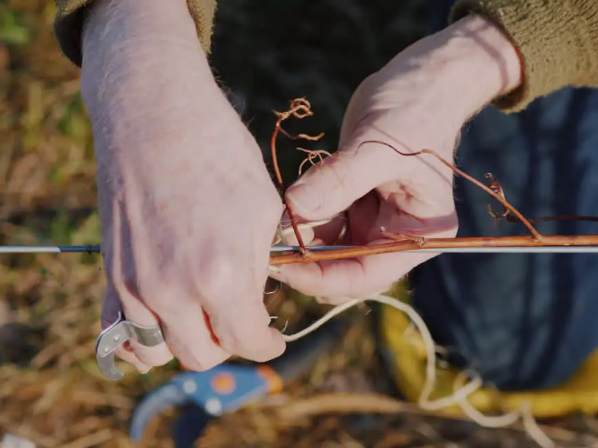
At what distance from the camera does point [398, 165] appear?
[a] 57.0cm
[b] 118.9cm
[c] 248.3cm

a

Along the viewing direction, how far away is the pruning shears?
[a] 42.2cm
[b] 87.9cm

b

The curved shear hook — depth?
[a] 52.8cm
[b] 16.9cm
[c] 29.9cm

a

